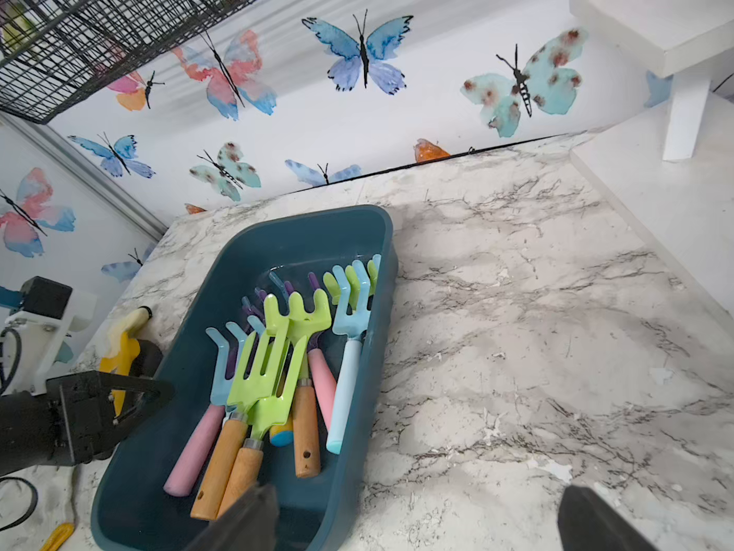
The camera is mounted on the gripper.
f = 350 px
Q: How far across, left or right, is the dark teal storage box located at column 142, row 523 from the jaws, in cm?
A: 24.4 centimetres left, approximately.
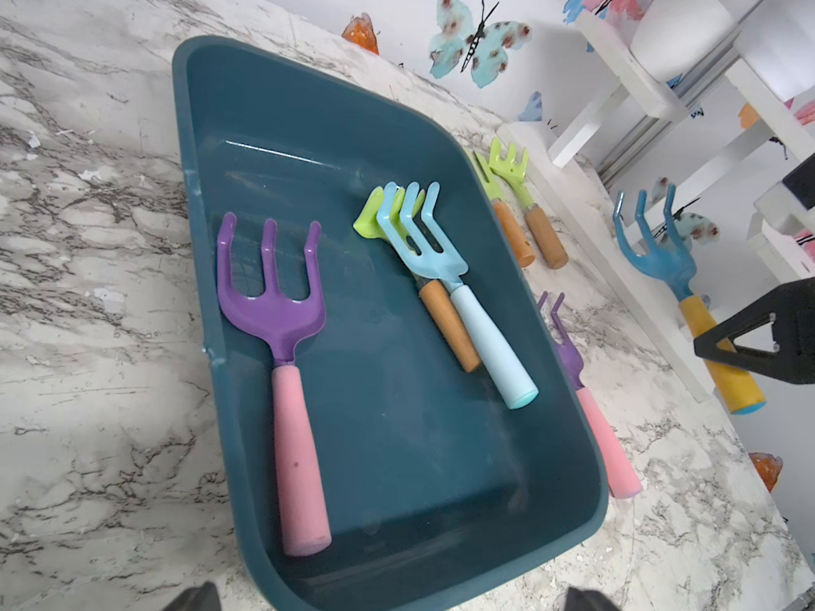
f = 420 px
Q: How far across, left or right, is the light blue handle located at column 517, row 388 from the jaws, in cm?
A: 9.6 centimetres right, approximately.
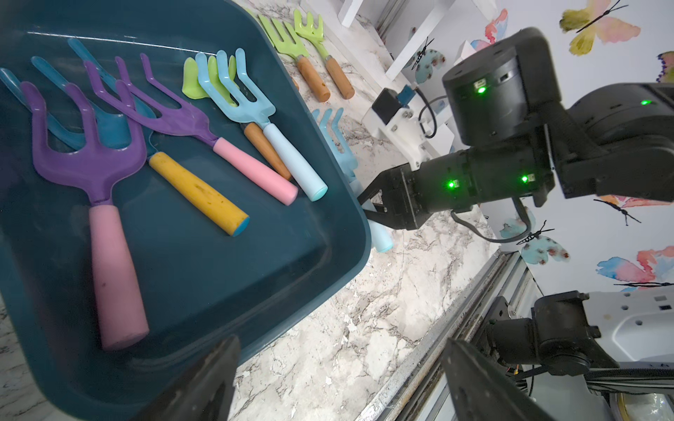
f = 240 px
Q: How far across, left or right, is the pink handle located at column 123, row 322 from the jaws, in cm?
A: 15.2 centimetres left, approximately.
